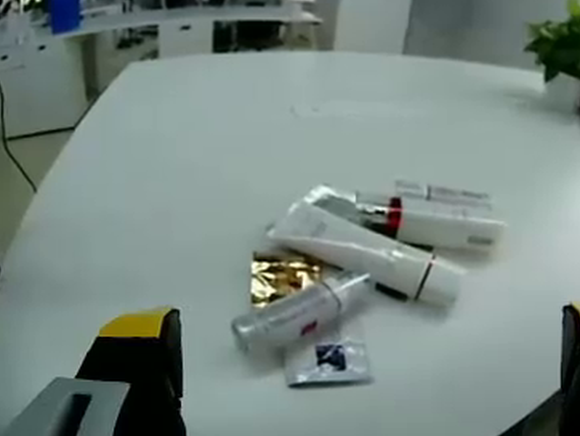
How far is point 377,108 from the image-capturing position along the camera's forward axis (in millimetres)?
666

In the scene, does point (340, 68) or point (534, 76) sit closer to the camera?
point (340, 68)

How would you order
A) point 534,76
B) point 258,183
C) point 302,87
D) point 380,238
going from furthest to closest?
point 534,76 → point 302,87 → point 258,183 → point 380,238

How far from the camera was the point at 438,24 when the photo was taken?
277.5 cm

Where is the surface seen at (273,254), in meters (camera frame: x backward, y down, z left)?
(-0.336, 0.036, 0.017)

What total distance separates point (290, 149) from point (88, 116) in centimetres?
46.0

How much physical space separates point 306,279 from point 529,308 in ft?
0.714

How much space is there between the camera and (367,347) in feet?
0.828

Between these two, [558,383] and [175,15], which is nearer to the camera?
[558,383]

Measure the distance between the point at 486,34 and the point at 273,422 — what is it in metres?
3.172

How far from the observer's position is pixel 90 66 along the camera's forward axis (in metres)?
2.360

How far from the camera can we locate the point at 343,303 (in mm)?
262

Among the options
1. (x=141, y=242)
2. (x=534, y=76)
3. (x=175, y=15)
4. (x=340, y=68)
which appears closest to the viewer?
(x=141, y=242)

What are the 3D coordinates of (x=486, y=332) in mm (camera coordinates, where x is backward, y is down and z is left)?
(-251, 108, -164)

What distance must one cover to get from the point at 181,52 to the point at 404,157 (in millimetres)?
2105

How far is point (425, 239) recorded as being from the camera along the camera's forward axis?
0.328 metres

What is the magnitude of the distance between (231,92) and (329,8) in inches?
93.36

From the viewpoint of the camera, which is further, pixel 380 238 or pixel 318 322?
pixel 380 238

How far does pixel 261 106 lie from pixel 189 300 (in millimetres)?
459

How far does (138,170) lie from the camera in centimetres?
45.0

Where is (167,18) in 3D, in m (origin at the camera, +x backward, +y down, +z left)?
(-2.039, -1.363, 0.966)

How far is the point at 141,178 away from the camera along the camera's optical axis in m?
0.433

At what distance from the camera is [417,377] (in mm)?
227
